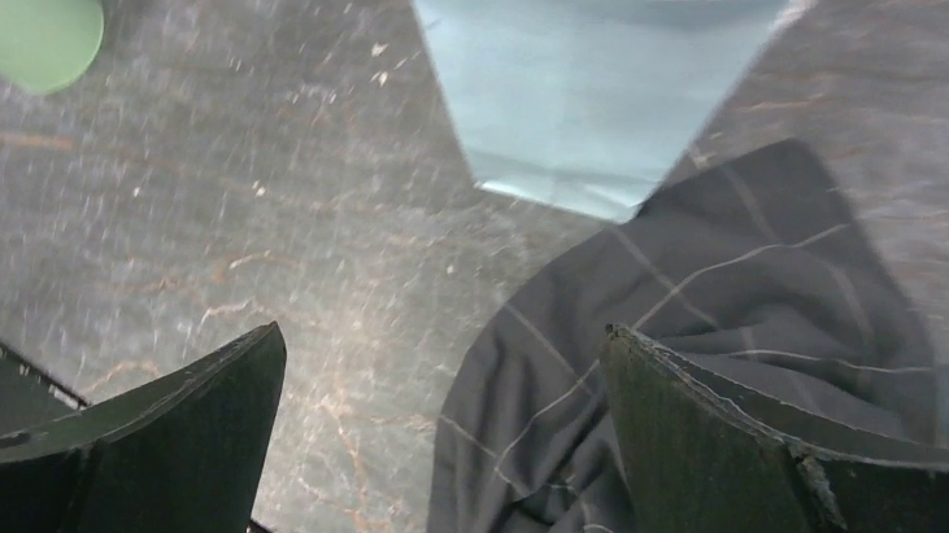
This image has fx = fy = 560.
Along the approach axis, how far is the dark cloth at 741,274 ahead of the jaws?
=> ~13.7cm
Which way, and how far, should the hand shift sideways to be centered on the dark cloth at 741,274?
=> Right 18.5cm
